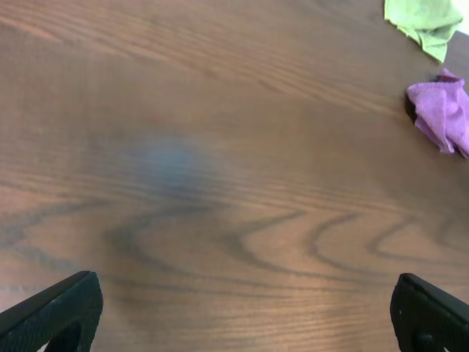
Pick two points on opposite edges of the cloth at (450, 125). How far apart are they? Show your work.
Real span ~ 15.0 cm
Edges: (430, 82), (465, 157)
Span in pixels = sqrt((465 - 430)**2 + (157 - 82)**2) = 83 px
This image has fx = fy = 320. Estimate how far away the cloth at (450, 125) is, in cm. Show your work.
Distance = focal length * real span / span in pixels = 320 * 15.0 / 83 = 57.8 cm
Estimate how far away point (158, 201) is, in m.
0.319
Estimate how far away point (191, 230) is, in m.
0.321
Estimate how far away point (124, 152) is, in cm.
32.6
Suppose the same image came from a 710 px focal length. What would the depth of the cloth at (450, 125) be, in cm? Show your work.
Distance = focal length * real span / span in pixels = 710 * 15.0 / 83 = 128.3 cm
